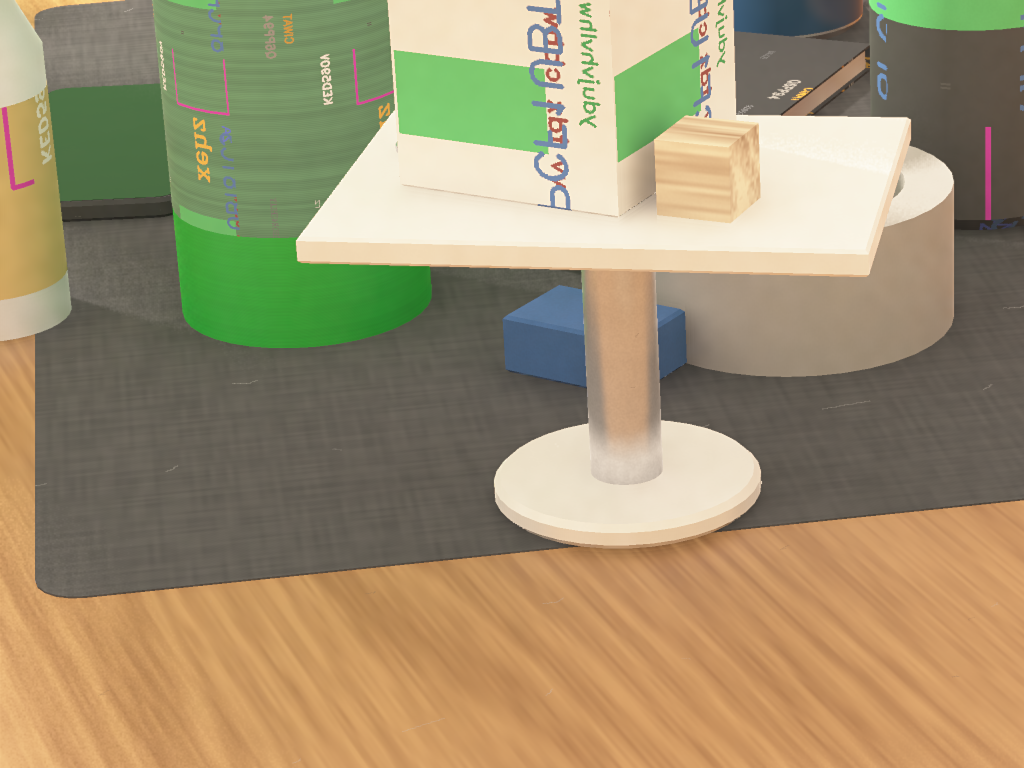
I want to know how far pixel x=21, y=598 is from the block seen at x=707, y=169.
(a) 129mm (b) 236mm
b

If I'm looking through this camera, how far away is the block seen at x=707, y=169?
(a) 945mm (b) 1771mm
a

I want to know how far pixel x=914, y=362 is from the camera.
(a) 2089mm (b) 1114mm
b

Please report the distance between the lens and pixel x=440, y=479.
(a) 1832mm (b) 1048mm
b

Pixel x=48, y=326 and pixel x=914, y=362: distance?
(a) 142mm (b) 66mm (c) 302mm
c

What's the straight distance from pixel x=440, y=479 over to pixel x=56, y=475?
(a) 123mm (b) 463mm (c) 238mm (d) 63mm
a

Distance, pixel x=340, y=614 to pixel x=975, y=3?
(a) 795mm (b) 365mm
b

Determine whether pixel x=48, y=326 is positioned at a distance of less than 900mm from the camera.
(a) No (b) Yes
a

